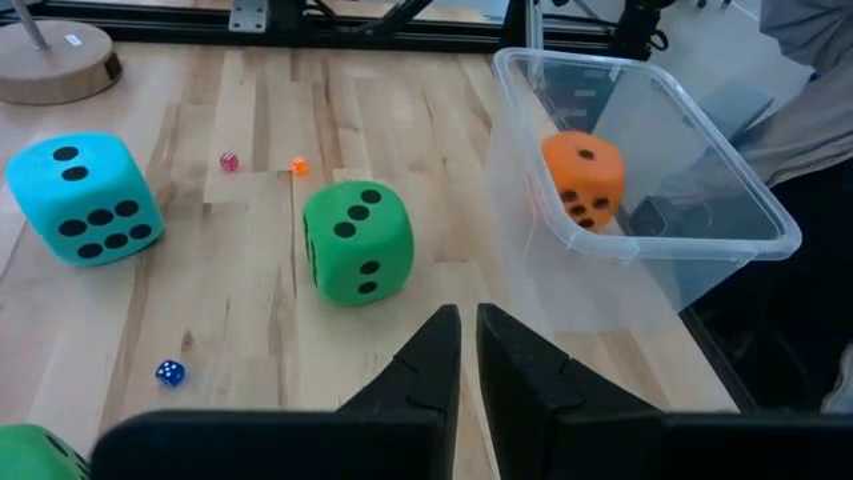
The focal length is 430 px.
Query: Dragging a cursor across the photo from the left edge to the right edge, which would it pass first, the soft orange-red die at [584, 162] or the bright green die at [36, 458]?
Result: the bright green die
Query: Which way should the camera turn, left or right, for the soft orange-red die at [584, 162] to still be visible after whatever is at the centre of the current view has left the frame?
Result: right
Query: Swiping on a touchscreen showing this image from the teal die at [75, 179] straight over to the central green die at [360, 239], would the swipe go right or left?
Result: right
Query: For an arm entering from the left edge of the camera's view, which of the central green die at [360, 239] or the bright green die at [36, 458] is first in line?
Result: the bright green die
